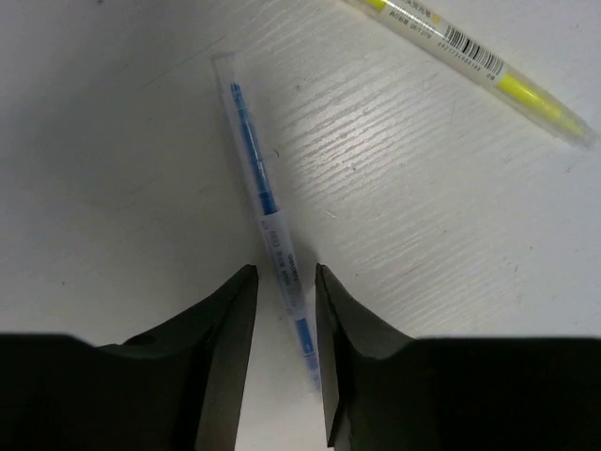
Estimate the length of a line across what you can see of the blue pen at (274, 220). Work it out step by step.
True size ≈ 1.0 cm
Endpoints: (259, 225), (285, 217)
Size in pixels = √((285 − 259)² + (225 − 217)²) = 27 px
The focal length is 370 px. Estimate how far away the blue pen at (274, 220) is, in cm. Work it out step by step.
Depth = focal length × true size / size in pixels = 370 × 1.0 / 27 = 13.7 cm
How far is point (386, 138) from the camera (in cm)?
13.5
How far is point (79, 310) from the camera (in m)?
0.146
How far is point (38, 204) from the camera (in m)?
0.128
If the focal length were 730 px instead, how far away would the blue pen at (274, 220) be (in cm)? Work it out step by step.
Depth = focal length × true size / size in pixels = 730 × 1.0 / 27 = 27.0 cm
